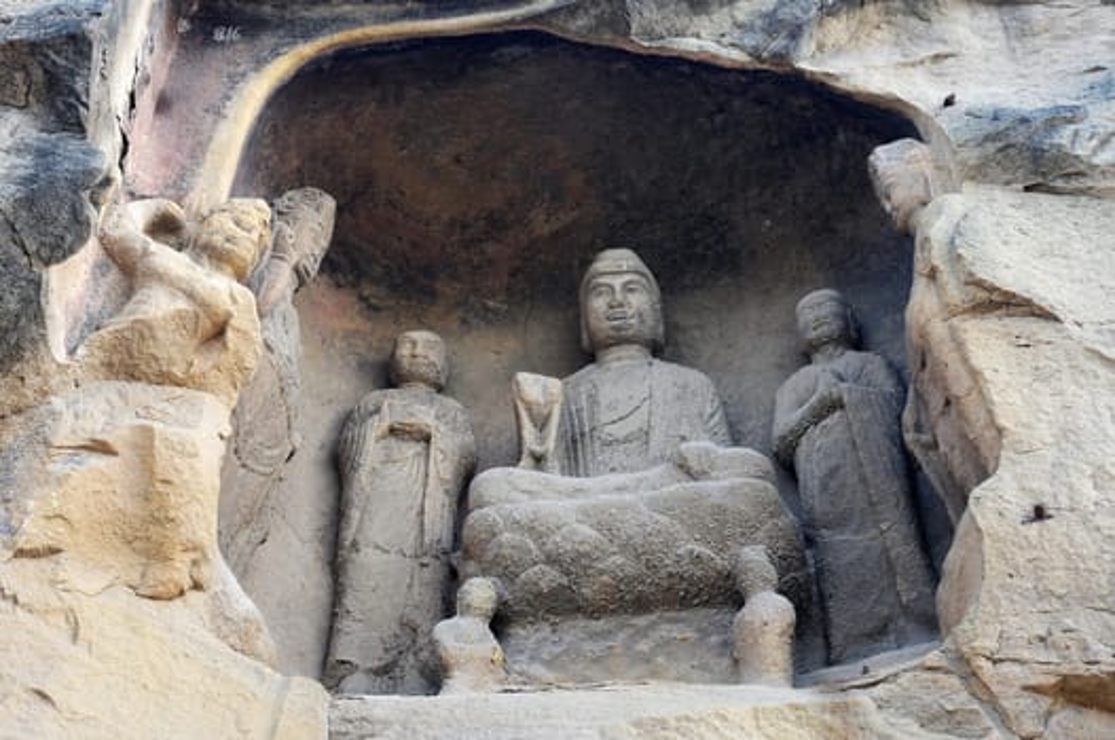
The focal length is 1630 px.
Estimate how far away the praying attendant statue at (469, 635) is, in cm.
432.4
